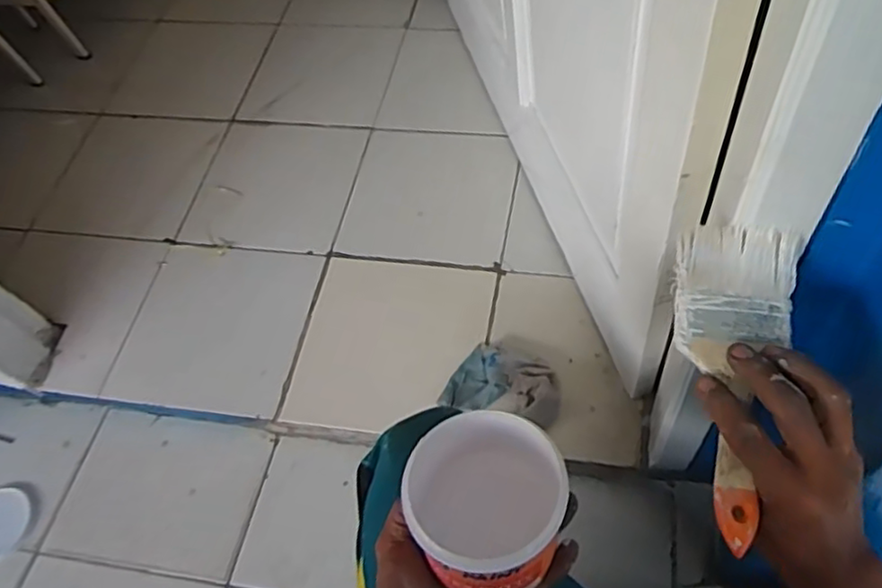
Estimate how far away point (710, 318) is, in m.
0.411
